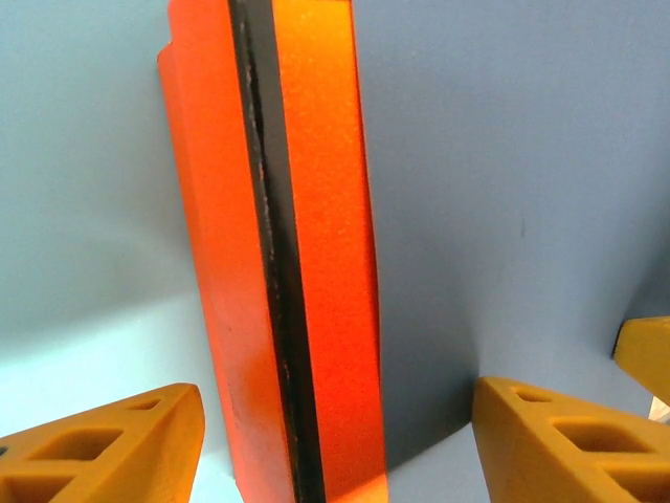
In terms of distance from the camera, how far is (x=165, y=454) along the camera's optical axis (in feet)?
0.25

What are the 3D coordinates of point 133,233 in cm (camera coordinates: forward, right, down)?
(11.3, -5.5, -0.4)

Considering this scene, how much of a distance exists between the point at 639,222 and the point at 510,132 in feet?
0.21

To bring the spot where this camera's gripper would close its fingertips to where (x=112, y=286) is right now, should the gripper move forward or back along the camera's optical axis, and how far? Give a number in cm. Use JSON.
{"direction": "forward", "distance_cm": 1.9}

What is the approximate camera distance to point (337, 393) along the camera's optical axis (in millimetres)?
69

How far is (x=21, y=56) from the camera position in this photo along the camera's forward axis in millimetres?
92

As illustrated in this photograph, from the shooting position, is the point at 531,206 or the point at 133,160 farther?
the point at 133,160

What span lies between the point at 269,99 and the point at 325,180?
0.01 m

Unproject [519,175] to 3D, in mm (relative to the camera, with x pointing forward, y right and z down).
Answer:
(83, 39, -15)

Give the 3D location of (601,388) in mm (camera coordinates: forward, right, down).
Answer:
(128, 86, 44)

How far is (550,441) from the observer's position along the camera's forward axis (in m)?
0.06

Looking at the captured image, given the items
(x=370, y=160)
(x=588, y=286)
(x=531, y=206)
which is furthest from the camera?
(x=588, y=286)

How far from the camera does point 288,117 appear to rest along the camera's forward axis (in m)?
0.05

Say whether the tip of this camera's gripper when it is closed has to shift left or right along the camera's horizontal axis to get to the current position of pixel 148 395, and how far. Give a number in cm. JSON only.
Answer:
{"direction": "left", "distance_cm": 3.9}

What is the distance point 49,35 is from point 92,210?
41 millimetres

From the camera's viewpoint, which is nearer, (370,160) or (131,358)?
(370,160)

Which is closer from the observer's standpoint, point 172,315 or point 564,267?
point 564,267

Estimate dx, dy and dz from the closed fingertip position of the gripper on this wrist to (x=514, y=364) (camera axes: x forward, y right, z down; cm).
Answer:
(0.5, 4.4, -0.6)

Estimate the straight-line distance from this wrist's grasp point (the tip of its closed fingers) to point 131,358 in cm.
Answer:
6.5

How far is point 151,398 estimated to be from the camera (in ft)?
0.27

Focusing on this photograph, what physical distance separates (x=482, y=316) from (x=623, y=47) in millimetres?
68

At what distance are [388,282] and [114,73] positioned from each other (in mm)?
87

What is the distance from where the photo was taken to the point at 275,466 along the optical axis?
0.261ft

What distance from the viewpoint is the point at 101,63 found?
100 millimetres

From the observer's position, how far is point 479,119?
0.241 feet

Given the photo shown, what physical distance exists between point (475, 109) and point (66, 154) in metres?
0.10

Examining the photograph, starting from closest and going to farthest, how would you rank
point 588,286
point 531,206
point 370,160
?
1. point 370,160
2. point 531,206
3. point 588,286
